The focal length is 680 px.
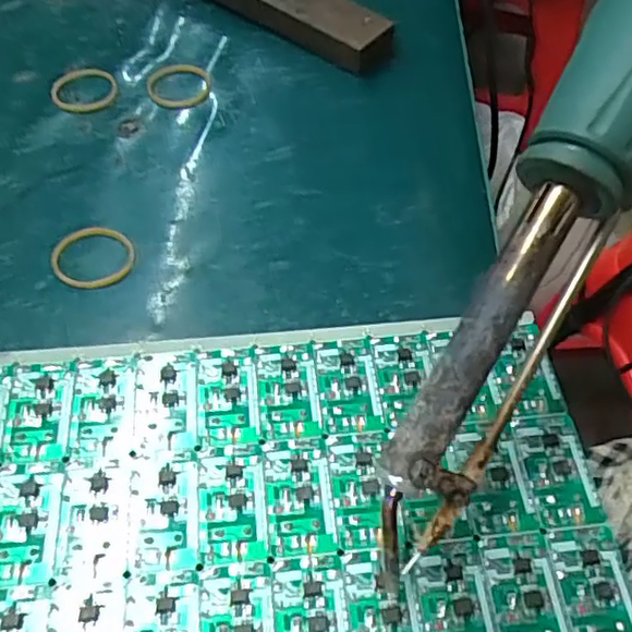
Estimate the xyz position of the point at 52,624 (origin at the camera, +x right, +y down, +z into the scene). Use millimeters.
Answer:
(-68, 79, 173)

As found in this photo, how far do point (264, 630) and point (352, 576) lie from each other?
2.7 centimetres

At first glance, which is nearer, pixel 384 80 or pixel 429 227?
pixel 429 227

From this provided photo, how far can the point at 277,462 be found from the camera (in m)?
0.201

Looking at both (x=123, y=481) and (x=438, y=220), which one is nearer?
(x=123, y=481)

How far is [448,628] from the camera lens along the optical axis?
0.176 meters

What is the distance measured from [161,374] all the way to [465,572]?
10.9 cm

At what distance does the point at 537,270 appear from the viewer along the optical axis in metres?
0.166

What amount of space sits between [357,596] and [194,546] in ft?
0.152

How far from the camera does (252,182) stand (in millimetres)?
289

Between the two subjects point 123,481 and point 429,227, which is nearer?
point 123,481

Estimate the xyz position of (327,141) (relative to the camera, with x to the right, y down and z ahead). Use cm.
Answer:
(0.5, -7.9, 30.6)

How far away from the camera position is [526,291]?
0.543 feet

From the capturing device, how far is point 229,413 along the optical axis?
8.29 inches

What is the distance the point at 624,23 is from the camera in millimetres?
166

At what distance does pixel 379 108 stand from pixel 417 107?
2.0cm

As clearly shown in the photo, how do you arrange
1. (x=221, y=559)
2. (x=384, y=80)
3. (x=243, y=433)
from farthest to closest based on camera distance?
(x=384, y=80) → (x=243, y=433) → (x=221, y=559)

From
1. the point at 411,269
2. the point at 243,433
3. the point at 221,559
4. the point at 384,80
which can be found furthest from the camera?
the point at 384,80

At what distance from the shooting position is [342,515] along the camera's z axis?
19.2cm

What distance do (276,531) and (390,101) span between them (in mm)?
220

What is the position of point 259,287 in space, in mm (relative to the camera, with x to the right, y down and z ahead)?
(-21, -11, 255)

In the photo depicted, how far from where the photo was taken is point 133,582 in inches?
7.10

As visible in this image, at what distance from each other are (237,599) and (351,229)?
0.492ft
